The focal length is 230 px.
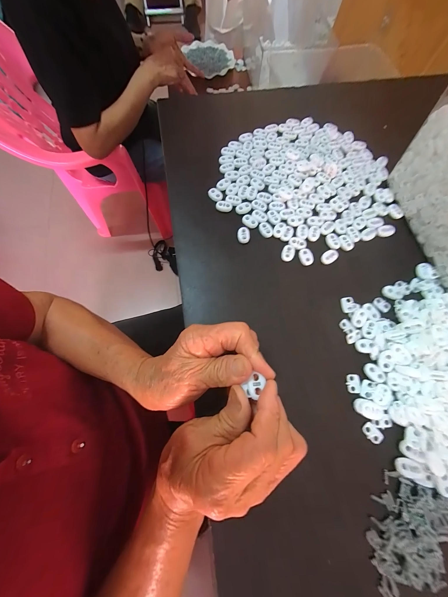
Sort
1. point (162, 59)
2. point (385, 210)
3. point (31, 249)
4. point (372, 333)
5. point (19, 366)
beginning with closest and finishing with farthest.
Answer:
point (19, 366)
point (372, 333)
point (385, 210)
point (162, 59)
point (31, 249)

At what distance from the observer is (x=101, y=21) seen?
1.776ft

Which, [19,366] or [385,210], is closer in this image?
[19,366]

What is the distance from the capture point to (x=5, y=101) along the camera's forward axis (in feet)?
2.27

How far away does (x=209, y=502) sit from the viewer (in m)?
0.15

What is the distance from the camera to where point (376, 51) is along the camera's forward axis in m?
0.56

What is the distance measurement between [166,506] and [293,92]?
61.7 cm

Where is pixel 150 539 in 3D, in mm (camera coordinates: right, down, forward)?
(-56, 181, 190)

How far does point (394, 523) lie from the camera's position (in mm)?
230

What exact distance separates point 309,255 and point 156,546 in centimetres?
30.8

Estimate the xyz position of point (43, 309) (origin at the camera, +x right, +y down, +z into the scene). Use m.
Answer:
(-0.218, 0.011, 0.276)

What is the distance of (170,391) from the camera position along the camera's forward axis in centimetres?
19.3

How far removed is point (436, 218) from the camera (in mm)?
279

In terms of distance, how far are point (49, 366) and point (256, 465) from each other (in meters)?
0.22

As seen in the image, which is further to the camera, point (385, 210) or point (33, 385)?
point (385, 210)

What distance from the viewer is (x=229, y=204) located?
1.027 feet

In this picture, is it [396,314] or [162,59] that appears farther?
[162,59]

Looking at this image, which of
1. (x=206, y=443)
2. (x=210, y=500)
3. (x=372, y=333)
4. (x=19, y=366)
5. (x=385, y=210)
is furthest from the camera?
(x=385, y=210)

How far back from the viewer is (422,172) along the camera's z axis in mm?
279

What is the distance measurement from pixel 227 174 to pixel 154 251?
2.660ft

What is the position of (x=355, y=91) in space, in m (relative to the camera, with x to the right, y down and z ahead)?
(0.255, -0.404, 0.422)

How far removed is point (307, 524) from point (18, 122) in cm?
120.1

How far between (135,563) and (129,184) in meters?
0.94
